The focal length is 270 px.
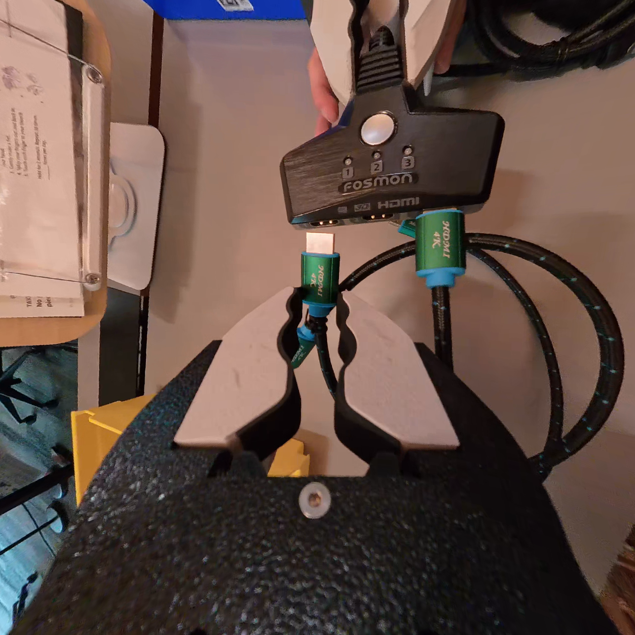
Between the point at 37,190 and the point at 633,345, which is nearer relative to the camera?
the point at 633,345

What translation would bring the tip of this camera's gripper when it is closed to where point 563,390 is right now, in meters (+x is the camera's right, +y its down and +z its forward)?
(0.209, 0.073, 0.083)

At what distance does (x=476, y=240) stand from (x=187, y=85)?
1.354 ft

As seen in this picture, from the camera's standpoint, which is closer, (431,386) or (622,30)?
(431,386)

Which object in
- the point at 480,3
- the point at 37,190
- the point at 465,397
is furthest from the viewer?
the point at 37,190

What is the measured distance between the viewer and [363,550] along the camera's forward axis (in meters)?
0.043

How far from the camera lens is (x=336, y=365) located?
0.303 m

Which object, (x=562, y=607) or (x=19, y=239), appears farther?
(x=19, y=239)

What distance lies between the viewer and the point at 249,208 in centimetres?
32.2

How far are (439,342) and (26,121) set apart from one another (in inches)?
15.02

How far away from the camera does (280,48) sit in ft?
0.937

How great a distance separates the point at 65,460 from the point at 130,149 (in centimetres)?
259.4

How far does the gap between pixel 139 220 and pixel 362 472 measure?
0.454m

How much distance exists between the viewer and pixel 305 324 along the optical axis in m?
0.146

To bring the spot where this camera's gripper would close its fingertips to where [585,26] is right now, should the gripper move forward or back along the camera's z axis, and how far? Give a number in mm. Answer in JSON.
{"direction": "forward", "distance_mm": 39}

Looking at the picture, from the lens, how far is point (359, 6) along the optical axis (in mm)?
142

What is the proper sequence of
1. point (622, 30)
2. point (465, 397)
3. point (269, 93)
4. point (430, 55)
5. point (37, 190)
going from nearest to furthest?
point (465, 397) → point (430, 55) → point (622, 30) → point (37, 190) → point (269, 93)

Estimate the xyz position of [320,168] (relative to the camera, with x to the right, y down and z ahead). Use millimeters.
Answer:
(1, -71, 126)

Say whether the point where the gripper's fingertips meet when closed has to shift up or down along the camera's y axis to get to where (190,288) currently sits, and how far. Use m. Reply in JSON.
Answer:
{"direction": "up", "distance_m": 0.029}

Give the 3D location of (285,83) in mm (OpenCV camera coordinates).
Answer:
(-35, -253, 288)

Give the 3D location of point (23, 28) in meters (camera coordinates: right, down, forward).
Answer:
(-0.249, -0.245, 0.226)

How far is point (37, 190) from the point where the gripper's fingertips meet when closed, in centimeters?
30.2

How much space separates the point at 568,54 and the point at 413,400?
275 millimetres

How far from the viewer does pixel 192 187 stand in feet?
1.148

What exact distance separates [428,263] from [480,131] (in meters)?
0.055

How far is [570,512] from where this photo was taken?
9.20 inches

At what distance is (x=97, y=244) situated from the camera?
0.902 feet
